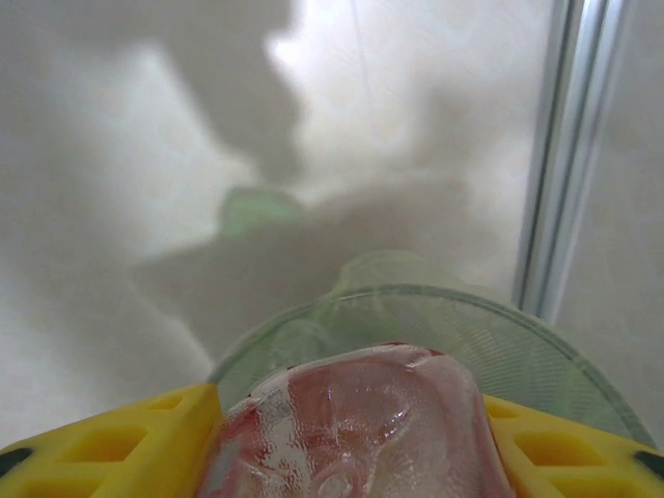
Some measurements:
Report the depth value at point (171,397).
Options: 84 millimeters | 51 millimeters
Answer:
84 millimeters
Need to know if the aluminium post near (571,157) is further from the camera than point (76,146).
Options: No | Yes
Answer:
Yes
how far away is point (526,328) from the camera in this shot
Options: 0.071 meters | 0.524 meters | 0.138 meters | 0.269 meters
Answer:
0.269 meters
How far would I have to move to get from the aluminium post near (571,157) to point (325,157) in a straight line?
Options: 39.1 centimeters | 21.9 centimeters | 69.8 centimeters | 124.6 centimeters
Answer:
21.9 centimeters
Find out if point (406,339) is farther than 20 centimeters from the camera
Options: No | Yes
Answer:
Yes
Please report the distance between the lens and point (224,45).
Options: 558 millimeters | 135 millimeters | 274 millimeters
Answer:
274 millimeters
